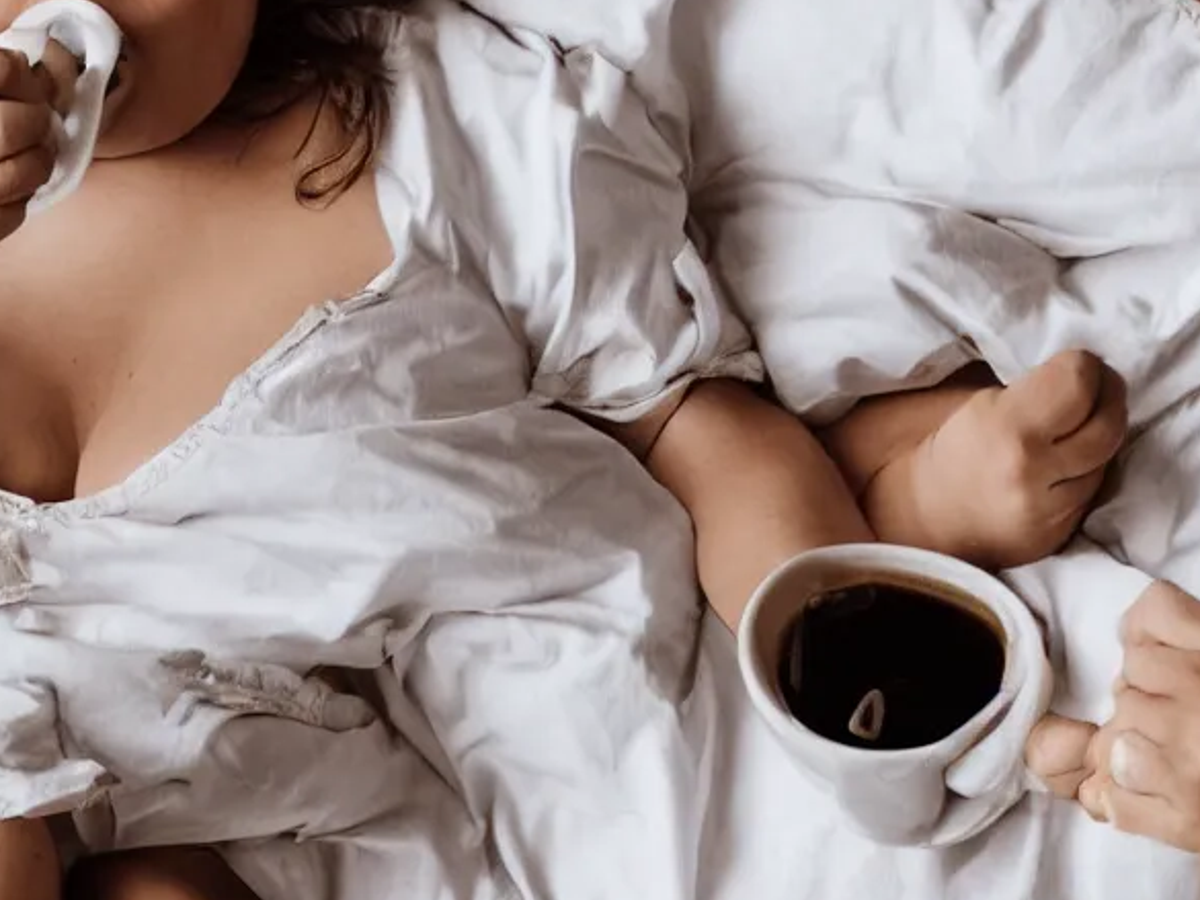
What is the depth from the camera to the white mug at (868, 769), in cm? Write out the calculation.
Opposite edges: (741, 679), (1051, 679)
Physical size across the line of sight ≈ 11.5 cm
Size in the image = 1051 − 741 = 310 px
Focal length ≈ 2180 px
Distance = focal length × physical size / size in the image = 2180 × 11.5 / 310 = 80.9 cm
